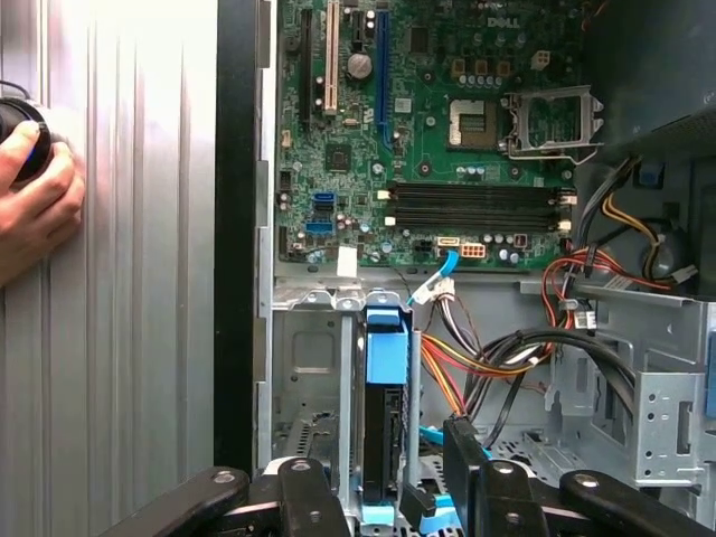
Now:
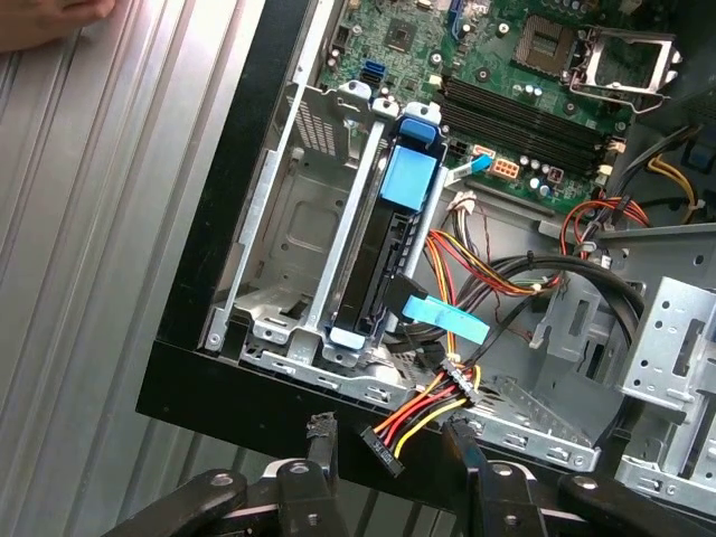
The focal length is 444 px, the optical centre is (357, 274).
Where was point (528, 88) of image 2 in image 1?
[470, 169]
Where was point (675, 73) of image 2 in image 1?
[600, 120]
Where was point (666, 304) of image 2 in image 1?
[652, 397]
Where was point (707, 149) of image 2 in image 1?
[654, 165]
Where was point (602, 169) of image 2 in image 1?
[562, 226]
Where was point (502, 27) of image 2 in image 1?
[429, 120]
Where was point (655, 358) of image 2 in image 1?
[656, 447]
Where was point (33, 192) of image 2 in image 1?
[53, 400]
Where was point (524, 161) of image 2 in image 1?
[487, 239]
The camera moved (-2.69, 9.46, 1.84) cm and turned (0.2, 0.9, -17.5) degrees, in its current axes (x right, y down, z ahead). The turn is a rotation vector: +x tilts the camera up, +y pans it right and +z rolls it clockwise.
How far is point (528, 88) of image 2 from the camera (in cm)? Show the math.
Same point in image 1: (470, 169)
Lens distortion: small
Corrected for the turn = (470, 169) rotated by (-0.2, -0.9, 17.5) degrees = (489, 209)
Shift in y = 209 − 88 = 121 px
Pixels from centre = 209 − 274 = -65 px
Depth = (focal length × move down − pixels from centre × move ahead) ÷ shift = (444 × 9.46 − (-65) × 1.84) ÷ 121 = (4200.24 − (-119.6)) ÷ 121 = 4319.84 ÷ 121 = 35.7 cm
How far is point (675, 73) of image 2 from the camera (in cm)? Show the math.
Same point in image 1: (600, 120)
Lens distortion: small
Corrected for the turn = (600, 120) rotated by (-0.2, -0.9, 17.5) degrees = (625, 201)
Shift in y = 201 − 73 = 128 px
Pixels from centre = 201 − 274 = -73 px
Depth = (focal length × move down − pixels from centre × move ahead) ÷ shift = (444 × 9.46 − (-73) × 1.84) ÷ 128 = (4200.24 − (-134.32)) ÷ 128 = 4334.56 ÷ 128 = 33.9 cm
